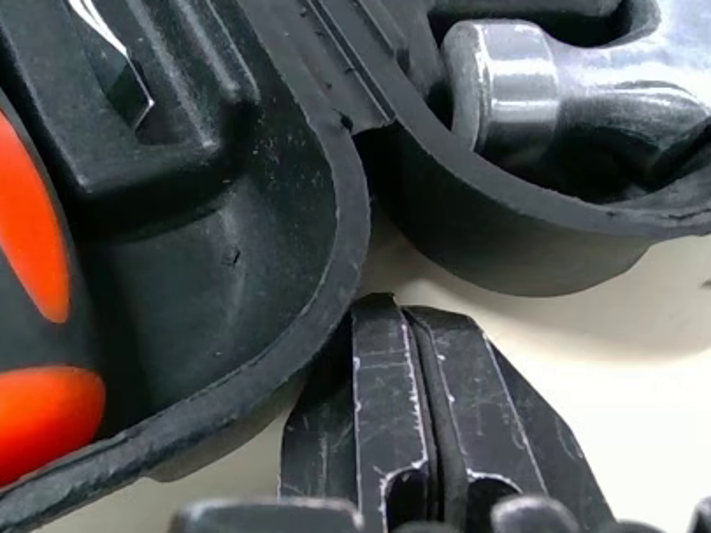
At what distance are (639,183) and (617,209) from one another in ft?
0.068

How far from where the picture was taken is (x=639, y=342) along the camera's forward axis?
0.389ft

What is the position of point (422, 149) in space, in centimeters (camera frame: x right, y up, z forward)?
(0.9, 1.6, 9.5)

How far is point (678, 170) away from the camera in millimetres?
110

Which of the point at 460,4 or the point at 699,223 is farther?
the point at 460,4

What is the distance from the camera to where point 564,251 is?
96 mm

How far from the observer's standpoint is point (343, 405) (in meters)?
0.070

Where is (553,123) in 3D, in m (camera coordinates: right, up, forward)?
(0.029, 0.021, 0.104)

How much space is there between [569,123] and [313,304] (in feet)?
0.167

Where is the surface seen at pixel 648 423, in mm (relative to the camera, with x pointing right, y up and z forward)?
(48, -26, 111)

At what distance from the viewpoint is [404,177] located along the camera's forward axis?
102mm

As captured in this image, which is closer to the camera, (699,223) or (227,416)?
(227,416)

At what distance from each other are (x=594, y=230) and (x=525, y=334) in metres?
0.030

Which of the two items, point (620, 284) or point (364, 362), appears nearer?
point (364, 362)

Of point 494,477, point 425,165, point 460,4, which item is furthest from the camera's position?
point 460,4

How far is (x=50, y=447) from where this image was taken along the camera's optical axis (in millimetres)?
74

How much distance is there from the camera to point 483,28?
0.345 ft

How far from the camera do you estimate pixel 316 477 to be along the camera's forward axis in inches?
2.49

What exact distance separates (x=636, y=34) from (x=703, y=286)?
0.046 meters

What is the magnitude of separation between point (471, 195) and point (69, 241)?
0.173 ft

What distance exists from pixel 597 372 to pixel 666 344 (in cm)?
1.4

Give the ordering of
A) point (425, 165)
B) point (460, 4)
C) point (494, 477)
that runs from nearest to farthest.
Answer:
point (494, 477), point (425, 165), point (460, 4)

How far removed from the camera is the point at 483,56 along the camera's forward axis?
10.2 centimetres
